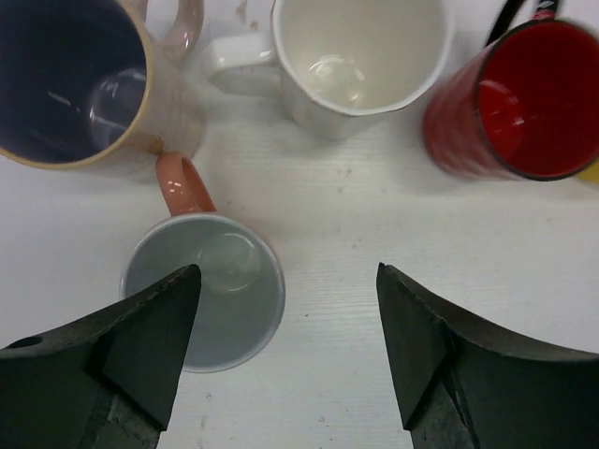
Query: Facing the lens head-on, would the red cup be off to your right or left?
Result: left
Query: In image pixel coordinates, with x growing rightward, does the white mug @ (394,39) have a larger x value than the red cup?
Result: no
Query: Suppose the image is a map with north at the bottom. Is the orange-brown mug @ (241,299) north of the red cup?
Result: yes
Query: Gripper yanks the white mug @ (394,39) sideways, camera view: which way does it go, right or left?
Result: left
